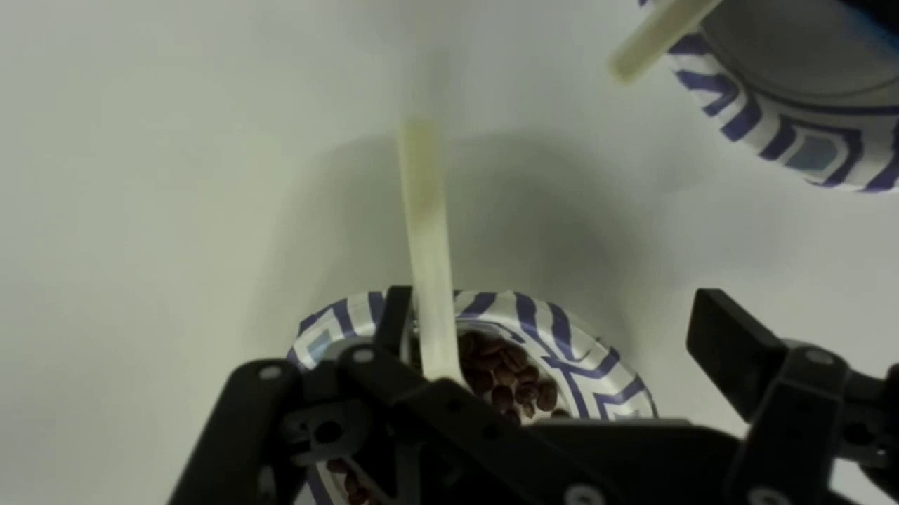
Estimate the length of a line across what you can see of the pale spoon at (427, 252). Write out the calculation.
Real size ≈ 1.2 cm
Endpoints: (409, 255), (449, 250)
Apparent size = √((449 - 409)² + (255 - 250)²) = 40 px
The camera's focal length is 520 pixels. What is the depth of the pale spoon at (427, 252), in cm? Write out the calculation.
Depth = focal length · real size / apparent size = 520 · 1.2 / 40 = 15.6 cm
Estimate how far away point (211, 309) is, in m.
0.20
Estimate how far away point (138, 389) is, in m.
0.21
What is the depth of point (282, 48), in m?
0.17
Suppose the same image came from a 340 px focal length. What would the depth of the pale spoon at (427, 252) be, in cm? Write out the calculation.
Depth = focal length · real size / apparent size = 340 · 1.2 / 40 = 10.2 cm
